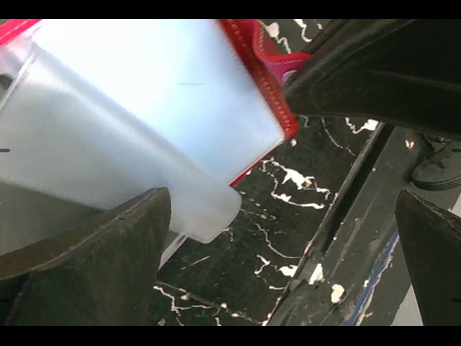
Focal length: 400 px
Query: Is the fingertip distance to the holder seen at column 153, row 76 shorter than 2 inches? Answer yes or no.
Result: no
